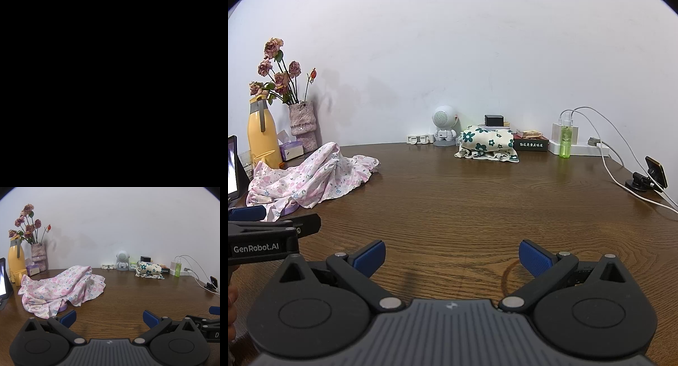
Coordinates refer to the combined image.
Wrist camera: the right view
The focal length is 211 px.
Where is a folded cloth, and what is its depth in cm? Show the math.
Position in the image: (488, 143)
Edge pixels: (459, 140), (513, 145)
Size in the image = sqrt((513 - 459)^2 + (145 - 140)^2) = 54 px
Real size: about 13.5 cm
Distance from the camera = focal length * real size / size in the image = 211 * 13.5 / 54 = 52.8 cm
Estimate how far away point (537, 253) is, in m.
0.110
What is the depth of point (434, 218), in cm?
28.2
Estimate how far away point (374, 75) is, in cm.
69.1
